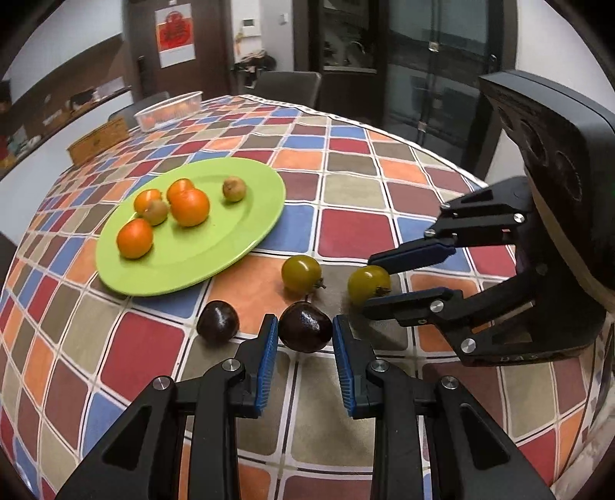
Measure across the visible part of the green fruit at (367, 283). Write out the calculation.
Physical size ≈ 2.9 cm
Edges: (348, 292), (388, 274)
Size in pixels = √((388 - 348)² + (292 - 274)²) = 44 px
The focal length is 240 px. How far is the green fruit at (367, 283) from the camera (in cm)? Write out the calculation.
Depth = focal length · physical size / size in pixels = 240 · 2.9 / 44 = 15.8 cm
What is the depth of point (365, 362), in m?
0.08
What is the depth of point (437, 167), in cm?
32.1
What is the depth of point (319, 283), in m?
0.16
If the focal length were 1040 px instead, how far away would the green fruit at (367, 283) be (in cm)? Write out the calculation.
Depth = focal length · physical size / size in pixels = 1040 · 2.9 / 44 = 68.5 cm
